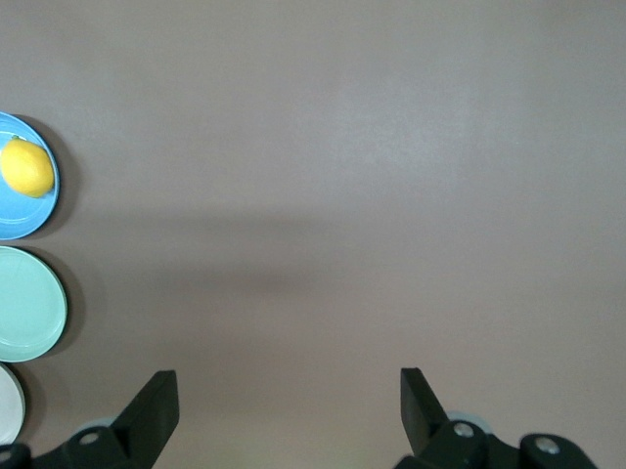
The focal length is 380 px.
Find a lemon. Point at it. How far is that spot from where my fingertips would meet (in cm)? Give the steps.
Where the fingertips would meet: pixel (290, 373), depth: about 16.4 cm
Lemon: pixel (24, 161), depth: about 54.6 cm
Forward = object depth - fingertip depth = 54.6 - 16.4 = 38.2 cm
Right of the fingertips: about -41.2 cm
Down from the fingertips: about -16.8 cm
Straight-line distance = sqrt(forward^2 + right^2 + down^2) = sqrt(38.2^2 + (-41.2)^2 + (-16.8)^2) = 58.6 cm
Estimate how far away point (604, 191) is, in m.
0.557
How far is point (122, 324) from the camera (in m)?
0.634
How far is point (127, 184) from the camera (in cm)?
59.3
